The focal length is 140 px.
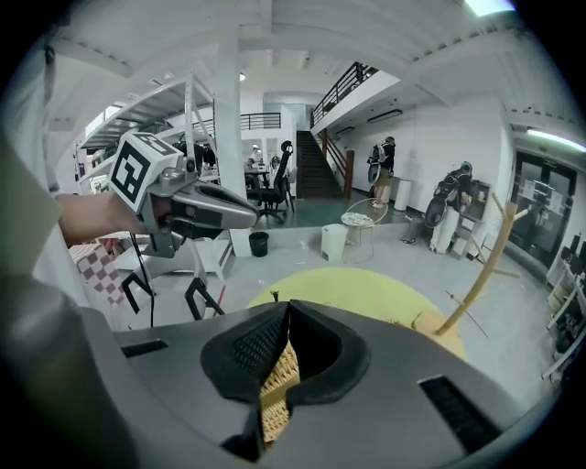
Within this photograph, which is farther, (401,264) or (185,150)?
(401,264)

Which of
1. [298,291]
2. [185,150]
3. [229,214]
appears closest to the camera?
[229,214]

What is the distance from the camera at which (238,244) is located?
66.99 inches

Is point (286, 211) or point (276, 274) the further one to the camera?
point (286, 211)

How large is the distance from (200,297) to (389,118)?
5175 millimetres

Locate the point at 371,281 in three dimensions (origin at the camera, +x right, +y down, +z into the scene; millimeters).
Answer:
(276, 173, 421)

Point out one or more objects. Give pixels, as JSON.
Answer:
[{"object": "wicker lid", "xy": [273, 382]}]

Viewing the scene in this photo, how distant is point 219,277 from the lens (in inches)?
52.81

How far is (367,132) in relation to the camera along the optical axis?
368.6cm

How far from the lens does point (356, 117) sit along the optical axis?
3.24m

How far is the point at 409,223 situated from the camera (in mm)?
2036

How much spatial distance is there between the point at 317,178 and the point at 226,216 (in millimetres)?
4325

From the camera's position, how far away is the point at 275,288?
0.42 meters

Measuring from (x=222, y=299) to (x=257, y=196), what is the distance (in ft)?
4.42

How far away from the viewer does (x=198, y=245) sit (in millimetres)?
1707

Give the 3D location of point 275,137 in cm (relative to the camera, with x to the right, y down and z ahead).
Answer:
(-75.8, -451.4, 589.0)

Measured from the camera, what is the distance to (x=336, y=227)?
5.298ft

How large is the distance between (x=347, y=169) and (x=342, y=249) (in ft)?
8.86
